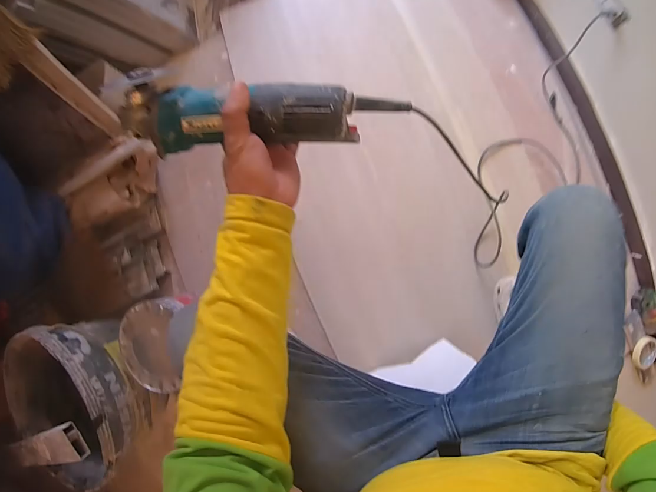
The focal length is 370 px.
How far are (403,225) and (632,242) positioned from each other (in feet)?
2.105

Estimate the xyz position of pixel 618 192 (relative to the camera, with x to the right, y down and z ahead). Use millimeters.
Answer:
(756, -155, 736)

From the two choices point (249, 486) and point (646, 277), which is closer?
point (249, 486)

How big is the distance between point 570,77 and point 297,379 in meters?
0.976

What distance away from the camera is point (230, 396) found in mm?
282

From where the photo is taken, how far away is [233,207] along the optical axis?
31.7cm

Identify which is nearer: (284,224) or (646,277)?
(284,224)

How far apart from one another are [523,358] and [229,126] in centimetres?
38.9

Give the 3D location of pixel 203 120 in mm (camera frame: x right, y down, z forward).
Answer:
(-127, -120, 329)

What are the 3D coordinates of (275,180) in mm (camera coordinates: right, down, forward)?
(-49, -59, 328)

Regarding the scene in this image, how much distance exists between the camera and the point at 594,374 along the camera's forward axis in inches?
11.81

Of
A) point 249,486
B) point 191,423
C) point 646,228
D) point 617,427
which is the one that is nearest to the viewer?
point 249,486

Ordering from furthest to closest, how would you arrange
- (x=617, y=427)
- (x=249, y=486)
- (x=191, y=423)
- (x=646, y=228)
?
1. (x=646, y=228)
2. (x=617, y=427)
3. (x=191, y=423)
4. (x=249, y=486)

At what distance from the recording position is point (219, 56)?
0.821 metres

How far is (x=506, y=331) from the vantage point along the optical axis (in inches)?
15.46

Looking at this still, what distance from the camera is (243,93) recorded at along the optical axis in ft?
1.011

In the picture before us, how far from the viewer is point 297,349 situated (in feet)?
1.321

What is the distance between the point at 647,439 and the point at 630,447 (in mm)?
26

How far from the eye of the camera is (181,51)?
82.4 cm

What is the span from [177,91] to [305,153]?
1.558 ft

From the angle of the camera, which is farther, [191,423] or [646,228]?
[646,228]

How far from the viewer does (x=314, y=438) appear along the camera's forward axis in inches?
14.01

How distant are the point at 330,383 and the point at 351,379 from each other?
3.1 centimetres
